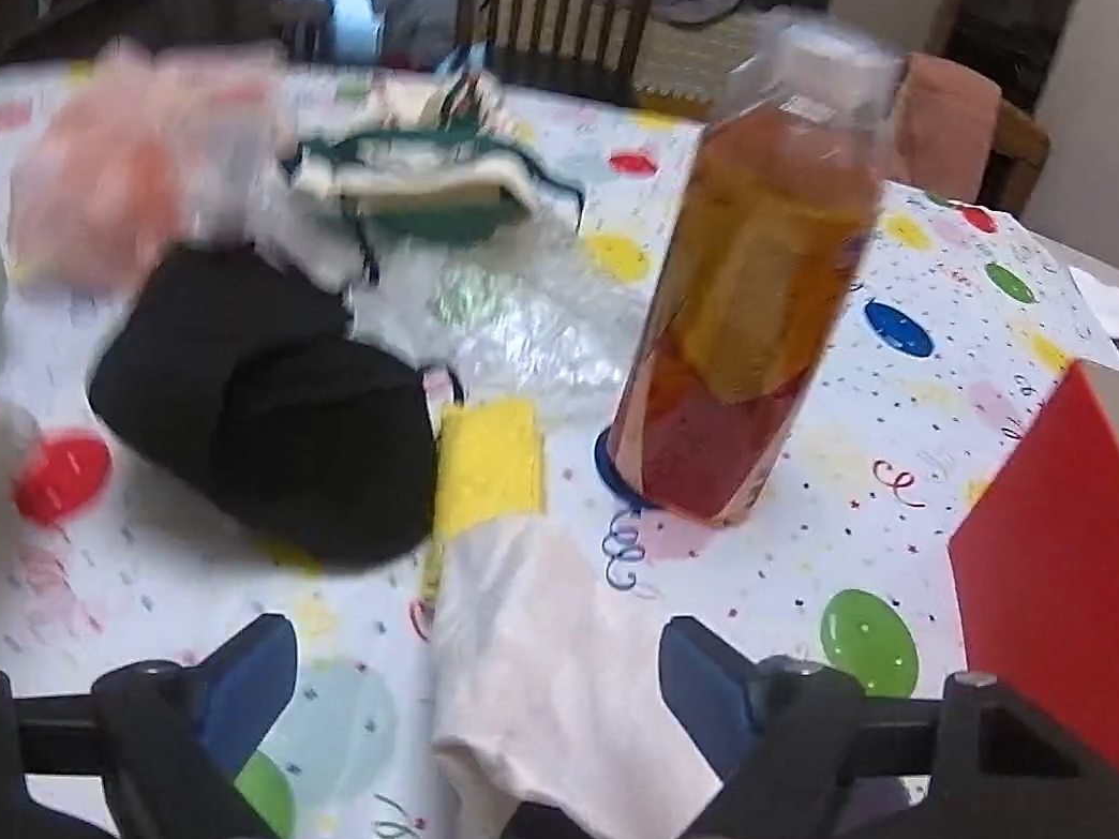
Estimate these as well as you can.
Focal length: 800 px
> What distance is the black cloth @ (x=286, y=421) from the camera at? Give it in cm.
24.9 centimeters
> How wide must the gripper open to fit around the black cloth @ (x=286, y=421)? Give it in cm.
12.4 centimeters
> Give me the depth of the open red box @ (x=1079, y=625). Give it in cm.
19.7 centimeters
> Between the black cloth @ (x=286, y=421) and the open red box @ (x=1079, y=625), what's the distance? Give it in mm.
265 millimeters
